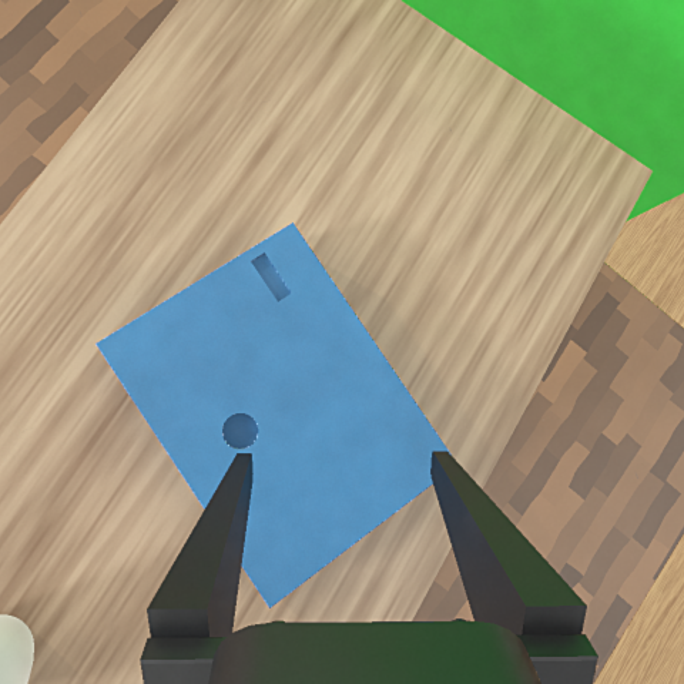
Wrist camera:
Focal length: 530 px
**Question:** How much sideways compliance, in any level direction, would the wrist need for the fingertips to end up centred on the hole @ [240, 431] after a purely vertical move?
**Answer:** 3.7 cm.

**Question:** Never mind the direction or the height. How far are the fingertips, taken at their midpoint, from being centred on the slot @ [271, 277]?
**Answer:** 8.3 cm.

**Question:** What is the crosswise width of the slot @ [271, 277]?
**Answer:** 0.8 cm.

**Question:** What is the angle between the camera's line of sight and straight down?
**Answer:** 13 deg.

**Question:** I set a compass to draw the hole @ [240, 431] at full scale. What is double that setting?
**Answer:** 1.6 cm.

